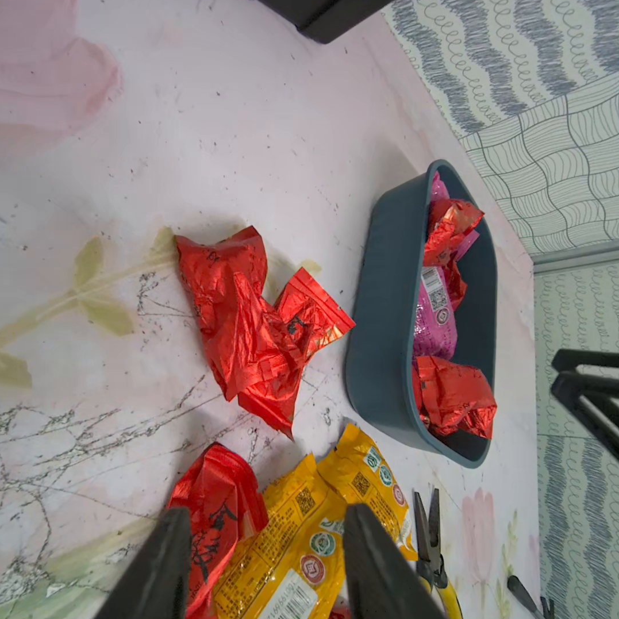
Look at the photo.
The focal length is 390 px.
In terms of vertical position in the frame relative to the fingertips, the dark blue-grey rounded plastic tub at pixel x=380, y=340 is further up.
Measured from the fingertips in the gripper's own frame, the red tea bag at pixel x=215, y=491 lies 28 mm to the left, 85 mm down and 79 mm forward.
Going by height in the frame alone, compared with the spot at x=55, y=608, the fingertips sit higher.
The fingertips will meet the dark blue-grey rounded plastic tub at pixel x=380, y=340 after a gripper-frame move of 87 mm to the right, 68 mm down and 195 mm forward.
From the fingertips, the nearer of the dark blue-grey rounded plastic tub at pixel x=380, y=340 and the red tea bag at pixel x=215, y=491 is the red tea bag.
